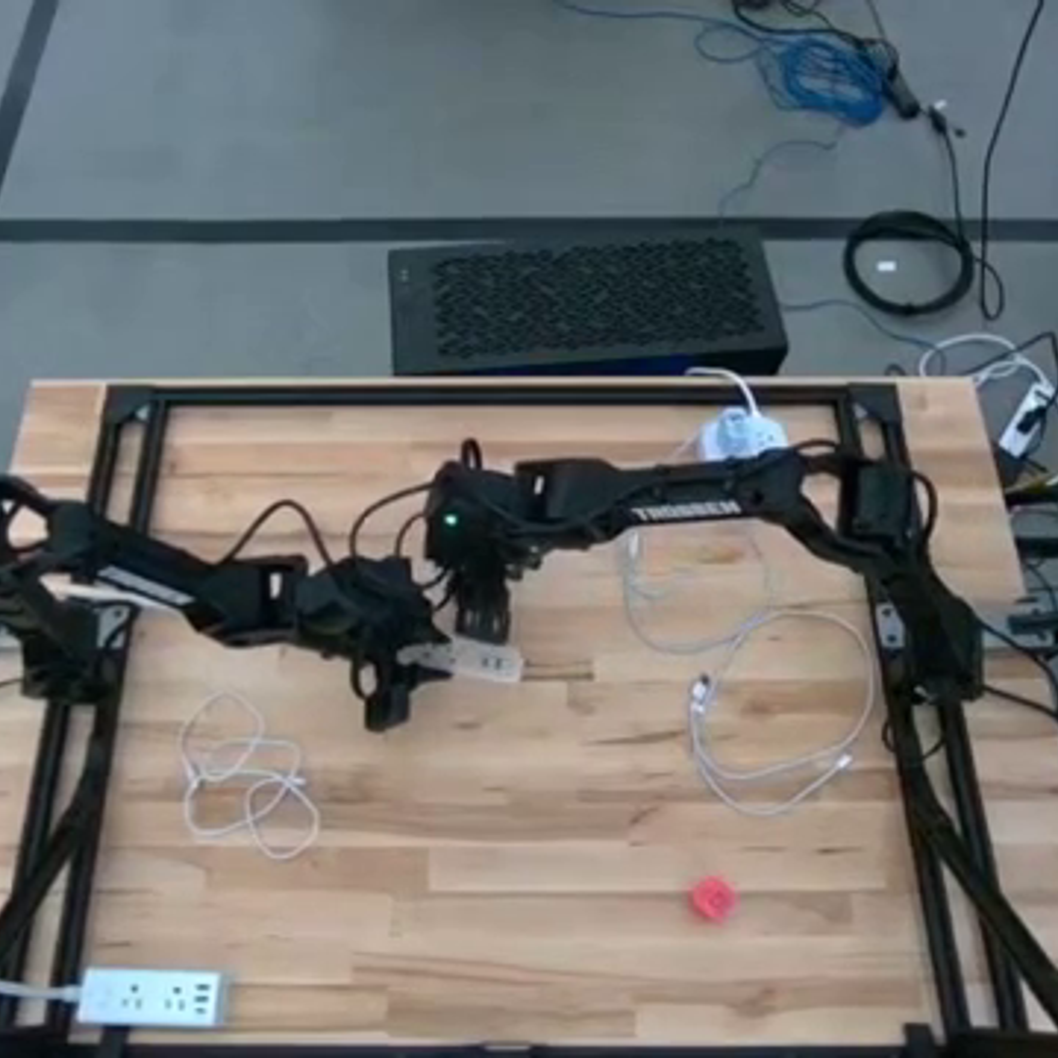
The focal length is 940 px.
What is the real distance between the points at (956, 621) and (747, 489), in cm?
31.6
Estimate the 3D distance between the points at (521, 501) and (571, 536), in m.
0.062
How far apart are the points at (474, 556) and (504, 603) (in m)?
0.060
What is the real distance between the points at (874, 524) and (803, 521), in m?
0.052
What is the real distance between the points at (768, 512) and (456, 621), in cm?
33.9
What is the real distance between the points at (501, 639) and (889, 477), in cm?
39.8
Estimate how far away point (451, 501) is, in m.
0.849
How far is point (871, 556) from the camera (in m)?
0.724
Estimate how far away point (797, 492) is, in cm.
72.0
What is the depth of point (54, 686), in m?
0.926
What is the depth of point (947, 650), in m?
0.883
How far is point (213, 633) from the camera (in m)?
0.848
